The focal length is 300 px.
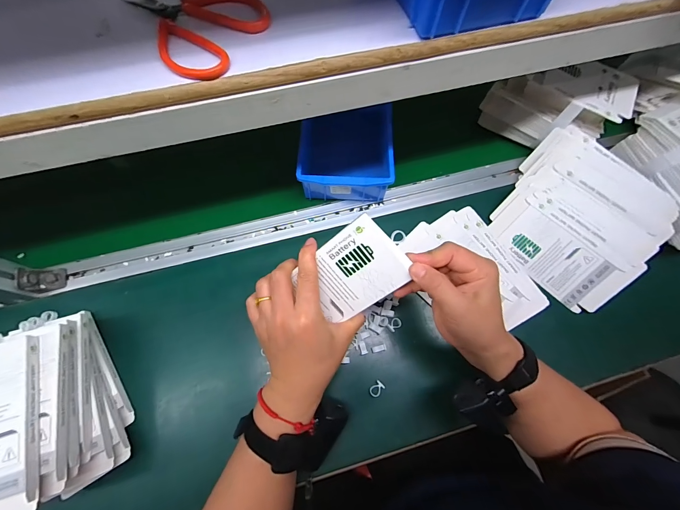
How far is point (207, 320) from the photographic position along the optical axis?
0.40m

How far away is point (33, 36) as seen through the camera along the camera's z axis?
0.37 metres

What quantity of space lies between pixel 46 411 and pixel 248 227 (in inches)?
11.33

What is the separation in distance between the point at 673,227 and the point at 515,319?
24.1cm

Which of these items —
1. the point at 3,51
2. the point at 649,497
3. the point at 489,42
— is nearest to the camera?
the point at 649,497

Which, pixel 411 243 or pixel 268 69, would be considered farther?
pixel 411 243

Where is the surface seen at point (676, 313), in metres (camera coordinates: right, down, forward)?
(0.414, 0.071, 0.372)

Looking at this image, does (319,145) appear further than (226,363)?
Yes

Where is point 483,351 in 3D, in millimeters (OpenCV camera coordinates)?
(132, 89, 278)

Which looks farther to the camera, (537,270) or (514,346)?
(537,270)

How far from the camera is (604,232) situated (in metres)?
0.40

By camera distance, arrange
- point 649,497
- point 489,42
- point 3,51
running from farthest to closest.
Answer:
point 3,51 → point 489,42 → point 649,497

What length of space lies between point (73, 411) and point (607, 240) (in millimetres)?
652

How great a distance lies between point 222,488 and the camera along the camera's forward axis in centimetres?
28.6

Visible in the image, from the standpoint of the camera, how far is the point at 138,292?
406mm

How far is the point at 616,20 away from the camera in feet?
0.95

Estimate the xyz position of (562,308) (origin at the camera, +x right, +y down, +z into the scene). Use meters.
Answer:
(0.306, 0.074, 0.415)

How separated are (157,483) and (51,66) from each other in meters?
0.54

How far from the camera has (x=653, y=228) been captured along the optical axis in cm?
39.7

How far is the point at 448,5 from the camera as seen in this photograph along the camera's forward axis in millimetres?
236

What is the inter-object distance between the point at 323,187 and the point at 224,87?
0.20 metres

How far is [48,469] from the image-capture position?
26.9cm

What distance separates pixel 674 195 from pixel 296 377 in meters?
0.54
